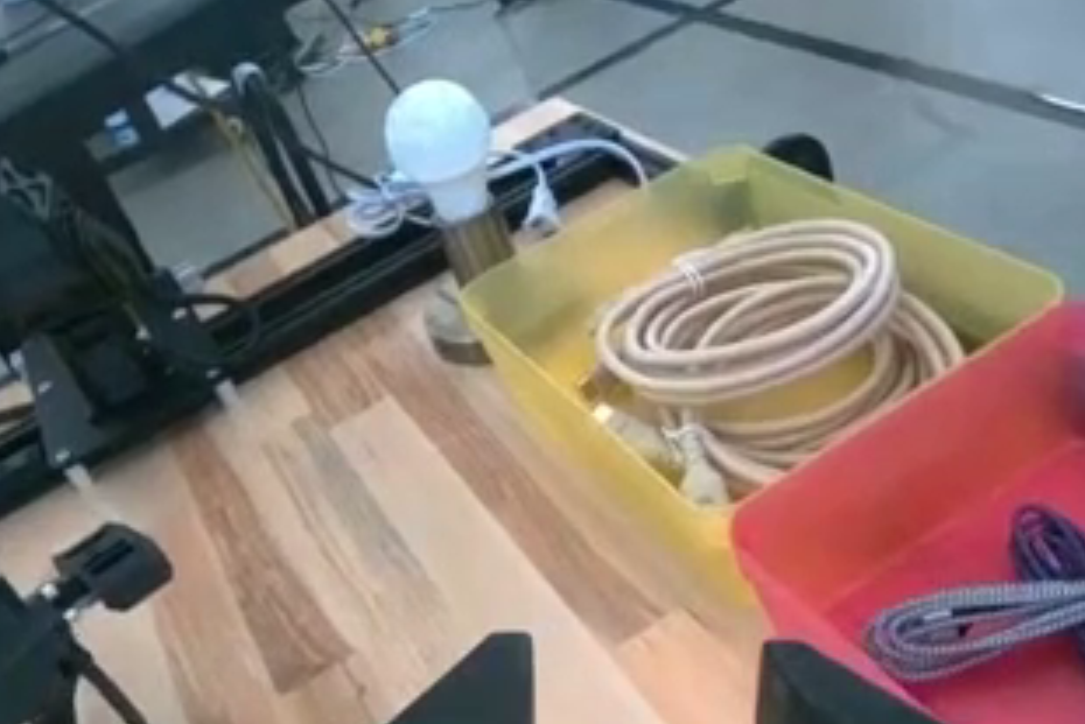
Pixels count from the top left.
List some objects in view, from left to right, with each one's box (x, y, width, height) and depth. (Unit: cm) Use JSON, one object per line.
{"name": "white light bulb", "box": [385, 80, 105, 144], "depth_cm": 61.7}
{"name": "yellow plastic bin", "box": [466, 147, 598, 451], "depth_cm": 64.0}

